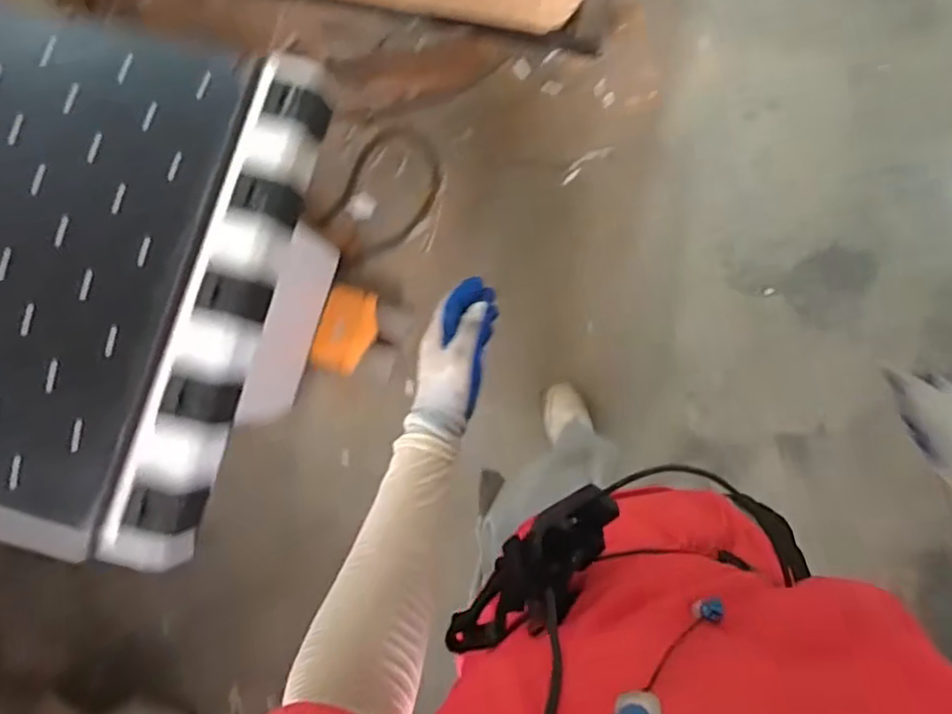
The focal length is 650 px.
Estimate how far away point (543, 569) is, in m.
0.443
